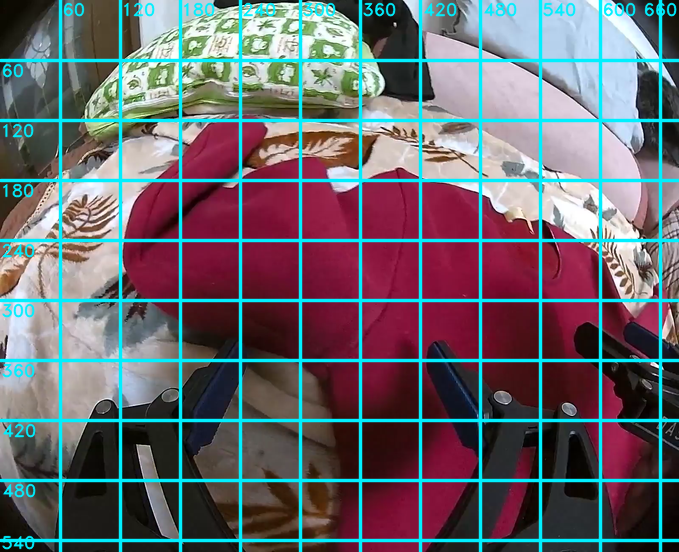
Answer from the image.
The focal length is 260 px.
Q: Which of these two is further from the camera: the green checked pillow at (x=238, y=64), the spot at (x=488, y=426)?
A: The farther one is the green checked pillow at (x=238, y=64).
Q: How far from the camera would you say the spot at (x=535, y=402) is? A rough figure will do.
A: 12 cm, roughly.
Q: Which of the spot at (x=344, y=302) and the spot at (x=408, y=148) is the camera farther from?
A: The spot at (x=408, y=148), by depth.
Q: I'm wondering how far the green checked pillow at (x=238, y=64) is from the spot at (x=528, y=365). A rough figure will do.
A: They're about 43 cm apart.
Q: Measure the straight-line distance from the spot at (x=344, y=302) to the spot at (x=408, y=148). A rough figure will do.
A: Around 23 cm, point to point.
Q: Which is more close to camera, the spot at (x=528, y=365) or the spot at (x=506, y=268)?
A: The spot at (x=528, y=365), by the look of it.
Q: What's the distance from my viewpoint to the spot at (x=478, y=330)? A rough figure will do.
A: Looks like 15 cm.
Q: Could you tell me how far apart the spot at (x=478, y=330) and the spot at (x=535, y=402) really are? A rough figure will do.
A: The distance is about 7 cm.
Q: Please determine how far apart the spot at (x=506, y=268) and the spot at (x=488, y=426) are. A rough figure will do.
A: approx 17 cm
